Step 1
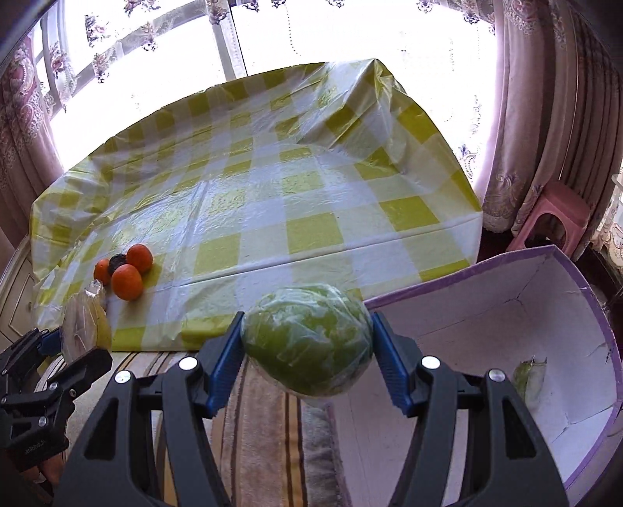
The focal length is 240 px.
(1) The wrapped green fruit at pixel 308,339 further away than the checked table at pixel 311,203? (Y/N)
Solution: N
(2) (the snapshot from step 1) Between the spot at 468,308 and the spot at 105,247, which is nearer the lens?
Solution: spot at 468,308
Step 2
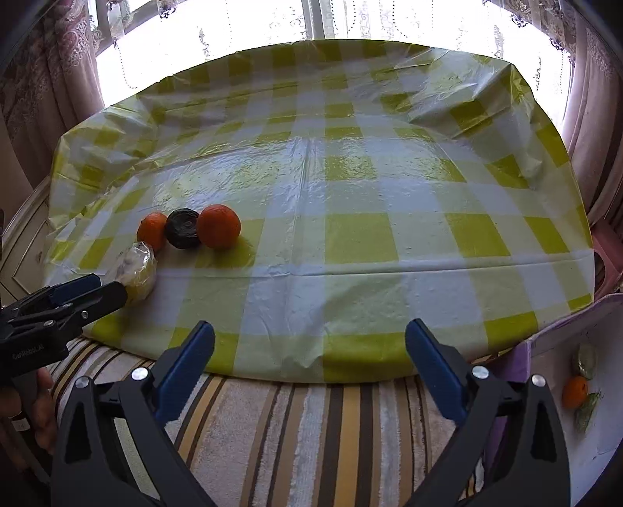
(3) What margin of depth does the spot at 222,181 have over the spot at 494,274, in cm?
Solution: 12.6
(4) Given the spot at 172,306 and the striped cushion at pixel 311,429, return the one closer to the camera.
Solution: striped cushion at pixel 311,429
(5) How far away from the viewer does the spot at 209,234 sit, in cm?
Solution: 18.3
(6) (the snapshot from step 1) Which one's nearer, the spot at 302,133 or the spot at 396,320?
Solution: spot at 396,320
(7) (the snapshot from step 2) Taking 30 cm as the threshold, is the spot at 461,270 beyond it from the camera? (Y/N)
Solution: N
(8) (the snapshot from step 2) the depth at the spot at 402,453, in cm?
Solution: 9.4
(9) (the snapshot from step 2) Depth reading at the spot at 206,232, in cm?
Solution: 18.3
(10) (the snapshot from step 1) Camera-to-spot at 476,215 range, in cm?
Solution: 22.9
